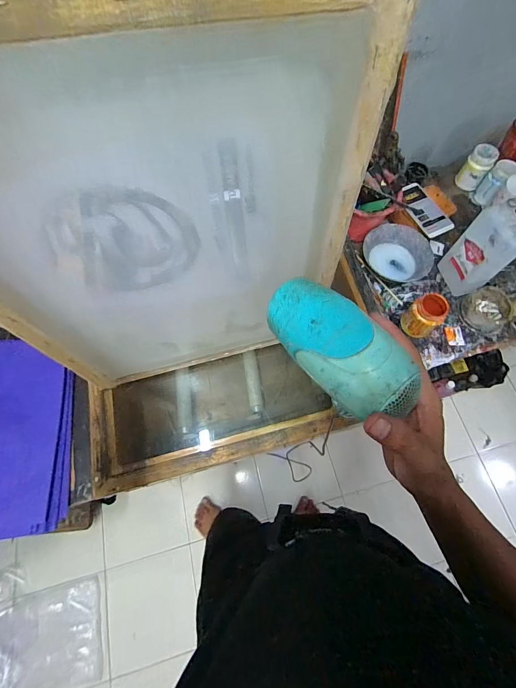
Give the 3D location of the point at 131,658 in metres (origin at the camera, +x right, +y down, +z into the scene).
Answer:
(-0.408, 1.022, 1.169)

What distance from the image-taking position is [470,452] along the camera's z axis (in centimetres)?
137.6

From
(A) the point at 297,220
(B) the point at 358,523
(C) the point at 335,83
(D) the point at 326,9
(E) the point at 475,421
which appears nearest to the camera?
(D) the point at 326,9

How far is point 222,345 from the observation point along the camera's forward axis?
489mm

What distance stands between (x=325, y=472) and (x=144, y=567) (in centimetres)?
74.4

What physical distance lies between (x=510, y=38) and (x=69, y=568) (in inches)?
80.11

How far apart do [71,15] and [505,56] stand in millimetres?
1040

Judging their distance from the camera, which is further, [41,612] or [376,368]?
[41,612]

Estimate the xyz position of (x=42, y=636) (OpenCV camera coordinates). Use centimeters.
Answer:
(-69.9, 94.6, 117.5)

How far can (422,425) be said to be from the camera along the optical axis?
0.873 ft

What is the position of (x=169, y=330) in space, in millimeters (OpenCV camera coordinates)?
(-111, -20, 424)

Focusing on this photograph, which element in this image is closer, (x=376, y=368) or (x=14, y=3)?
(x=14, y=3)

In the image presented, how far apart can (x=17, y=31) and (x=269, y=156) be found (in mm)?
143

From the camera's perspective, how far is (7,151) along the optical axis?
19.2 centimetres

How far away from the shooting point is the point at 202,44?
162mm

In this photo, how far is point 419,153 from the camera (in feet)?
3.12

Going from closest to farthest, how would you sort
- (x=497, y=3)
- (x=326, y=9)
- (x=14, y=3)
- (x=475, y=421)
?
(x=14, y=3)
(x=326, y=9)
(x=497, y=3)
(x=475, y=421)

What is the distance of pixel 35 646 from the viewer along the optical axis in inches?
45.77

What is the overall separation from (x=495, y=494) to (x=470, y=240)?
1.16 meters

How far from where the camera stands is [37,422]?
65.0cm

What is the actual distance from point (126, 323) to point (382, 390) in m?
0.28

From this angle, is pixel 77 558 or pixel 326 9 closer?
pixel 326 9

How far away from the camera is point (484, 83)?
0.77 meters
